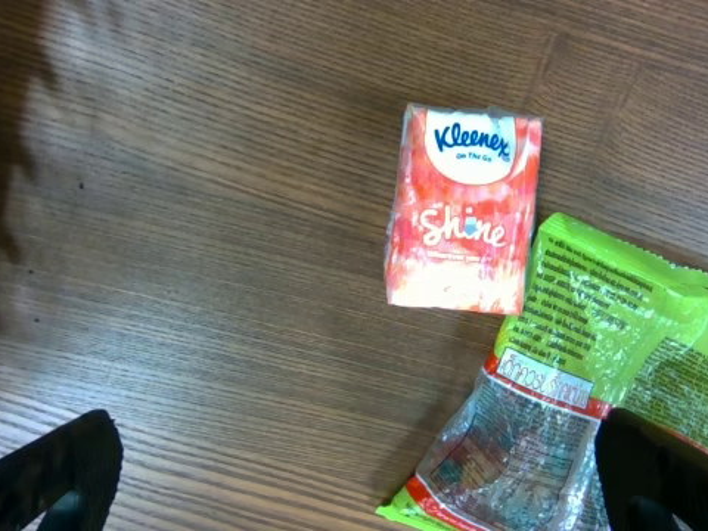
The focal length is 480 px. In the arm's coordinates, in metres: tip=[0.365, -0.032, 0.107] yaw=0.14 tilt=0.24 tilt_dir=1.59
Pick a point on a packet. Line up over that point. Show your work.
Packet: at (469, 154)
Going straight down, the gripper lands at: (350, 283)
Offset right in the picture ≈ 0.042 m
Offset up in the picture ≈ 0.056 m
Picture right, in the arm's axes = (cos(yaw), sin(yaw)) = (cos(0.14), sin(0.14)) = (0.990, 0.140)
Picture up, in the arm's axes = (-sin(yaw), cos(yaw)) = (-0.140, 0.990)
Move = offset right × picture right + offset up × picture up = 0.042 × (0.990, 0.140) + 0.056 × (-0.140, 0.990) = (0.034, 0.061) m
Goal = tip + move = (0.365, -0.032) + (0.034, 0.061) = (0.399, 0.029) m
Distance to move = √(0.034² + 0.061²) = 0.070 m
Lined up before the move (within 0.02 m)? 0.070 ≥ 0.02, so no
